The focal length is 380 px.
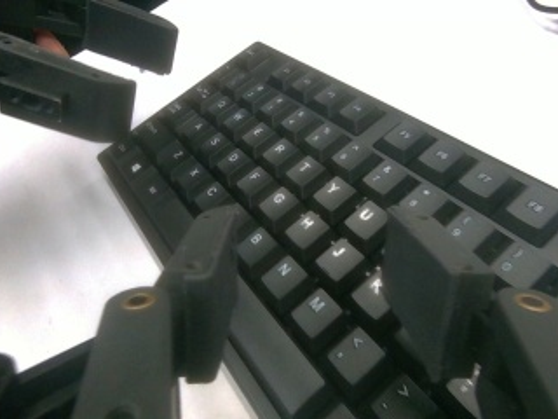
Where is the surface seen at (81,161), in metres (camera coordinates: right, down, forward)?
(-0.133, -0.032, 0.252)

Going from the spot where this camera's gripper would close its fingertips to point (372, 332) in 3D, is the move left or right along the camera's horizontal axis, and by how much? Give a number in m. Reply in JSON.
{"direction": "right", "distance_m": 0.022}

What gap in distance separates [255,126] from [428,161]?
9.0cm

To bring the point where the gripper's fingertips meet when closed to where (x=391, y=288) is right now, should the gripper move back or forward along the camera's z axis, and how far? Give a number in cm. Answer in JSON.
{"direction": "back", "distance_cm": 2.1}

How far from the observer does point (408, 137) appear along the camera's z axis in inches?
6.31

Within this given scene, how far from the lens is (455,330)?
7.0 cm

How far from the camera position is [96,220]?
214mm

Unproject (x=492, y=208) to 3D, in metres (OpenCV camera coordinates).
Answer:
(0.076, 0.000, 0.134)

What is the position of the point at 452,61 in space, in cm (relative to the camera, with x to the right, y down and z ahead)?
(10.0, -8.5, 21.7)

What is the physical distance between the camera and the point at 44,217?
228 mm

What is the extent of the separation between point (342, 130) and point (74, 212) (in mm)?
164

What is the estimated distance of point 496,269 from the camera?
0.391ft

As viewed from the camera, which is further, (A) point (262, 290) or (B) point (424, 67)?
(B) point (424, 67)

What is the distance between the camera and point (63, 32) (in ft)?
0.572

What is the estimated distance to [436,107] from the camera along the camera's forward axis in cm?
19.9

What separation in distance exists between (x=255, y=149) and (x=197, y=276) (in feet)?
0.400

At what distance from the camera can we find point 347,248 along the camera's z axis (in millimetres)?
138

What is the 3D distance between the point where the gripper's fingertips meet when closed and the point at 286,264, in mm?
32

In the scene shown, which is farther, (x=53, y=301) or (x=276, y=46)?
(x=276, y=46)

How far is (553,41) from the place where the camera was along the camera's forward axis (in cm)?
20.6

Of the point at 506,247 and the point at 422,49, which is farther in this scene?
the point at 422,49

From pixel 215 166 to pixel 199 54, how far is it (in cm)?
15.3

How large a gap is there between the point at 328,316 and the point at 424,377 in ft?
0.109

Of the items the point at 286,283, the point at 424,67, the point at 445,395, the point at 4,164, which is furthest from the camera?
the point at 4,164

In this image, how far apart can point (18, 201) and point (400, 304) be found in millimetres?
253

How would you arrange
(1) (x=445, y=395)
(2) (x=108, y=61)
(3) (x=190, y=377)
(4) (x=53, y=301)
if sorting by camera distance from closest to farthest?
1. (3) (x=190, y=377)
2. (1) (x=445, y=395)
3. (4) (x=53, y=301)
4. (2) (x=108, y=61)

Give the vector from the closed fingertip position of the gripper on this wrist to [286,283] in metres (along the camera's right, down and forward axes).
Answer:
(-0.005, 0.018, 0.025)
